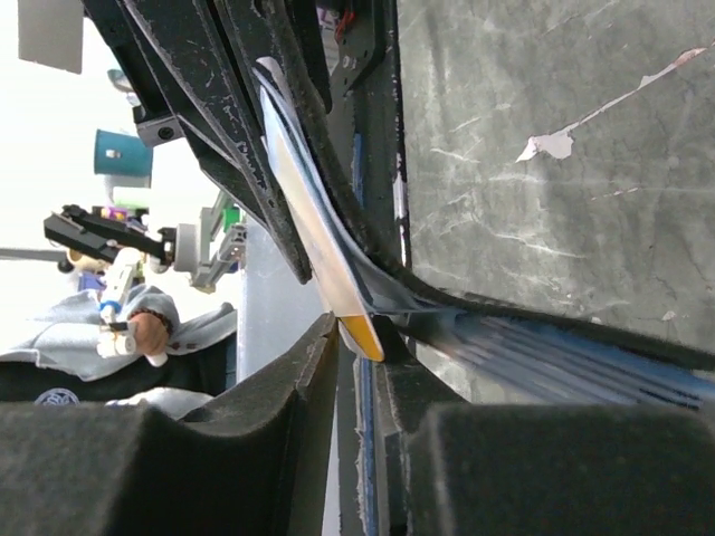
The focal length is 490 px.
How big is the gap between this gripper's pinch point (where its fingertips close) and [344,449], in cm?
26.0

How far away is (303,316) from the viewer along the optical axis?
1.634 ft

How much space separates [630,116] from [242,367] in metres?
0.677

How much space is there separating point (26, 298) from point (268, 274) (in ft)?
7.806

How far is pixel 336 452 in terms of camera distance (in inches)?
15.50

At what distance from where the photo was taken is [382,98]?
1.217ft

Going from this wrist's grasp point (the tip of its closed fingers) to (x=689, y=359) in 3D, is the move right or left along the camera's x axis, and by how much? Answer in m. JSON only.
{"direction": "right", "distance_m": 0.106}

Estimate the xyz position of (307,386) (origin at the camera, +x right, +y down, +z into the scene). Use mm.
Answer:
(-9, 22, 89)

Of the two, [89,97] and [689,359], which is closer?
[689,359]

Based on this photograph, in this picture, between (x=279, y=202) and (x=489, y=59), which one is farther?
(x=489, y=59)

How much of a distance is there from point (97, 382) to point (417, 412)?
3.886 feet

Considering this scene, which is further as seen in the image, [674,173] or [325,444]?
[674,173]

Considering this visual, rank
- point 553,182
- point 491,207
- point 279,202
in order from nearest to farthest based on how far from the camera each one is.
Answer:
point 279,202 → point 553,182 → point 491,207

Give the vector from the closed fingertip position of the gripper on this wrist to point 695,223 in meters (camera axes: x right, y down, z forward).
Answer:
(0.110, -0.032, 0.002)

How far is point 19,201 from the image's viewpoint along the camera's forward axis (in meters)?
2.478

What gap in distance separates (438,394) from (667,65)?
154 mm

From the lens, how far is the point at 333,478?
395 millimetres

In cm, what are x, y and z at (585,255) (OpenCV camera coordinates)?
(9.1, -0.5, 19.0)

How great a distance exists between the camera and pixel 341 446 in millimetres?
385

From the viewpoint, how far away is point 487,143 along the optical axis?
9.89 inches

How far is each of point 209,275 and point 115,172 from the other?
6.059ft

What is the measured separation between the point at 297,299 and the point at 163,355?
68.6 centimetres

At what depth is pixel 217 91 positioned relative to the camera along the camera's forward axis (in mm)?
140

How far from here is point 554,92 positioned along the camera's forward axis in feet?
0.691

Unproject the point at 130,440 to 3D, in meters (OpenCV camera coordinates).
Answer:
(-0.015, 0.011, 0.032)

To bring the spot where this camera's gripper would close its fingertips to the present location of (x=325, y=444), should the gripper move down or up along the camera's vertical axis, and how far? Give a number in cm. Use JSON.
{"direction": "down", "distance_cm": 2.1}

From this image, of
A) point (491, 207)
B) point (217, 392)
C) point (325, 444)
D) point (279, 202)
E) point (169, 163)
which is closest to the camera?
point (325, 444)
